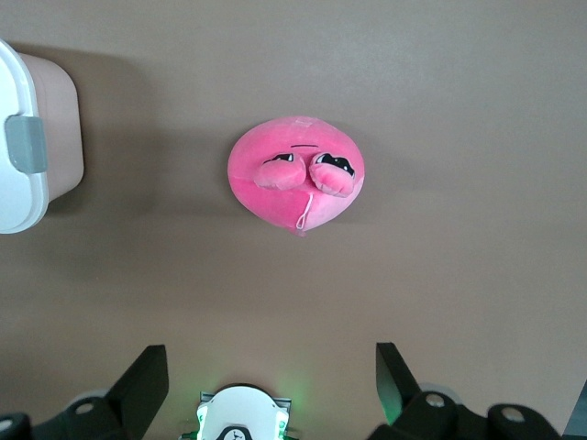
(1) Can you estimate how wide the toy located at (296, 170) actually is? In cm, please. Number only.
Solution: 16.9
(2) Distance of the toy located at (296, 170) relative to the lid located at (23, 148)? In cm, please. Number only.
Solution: 31.9
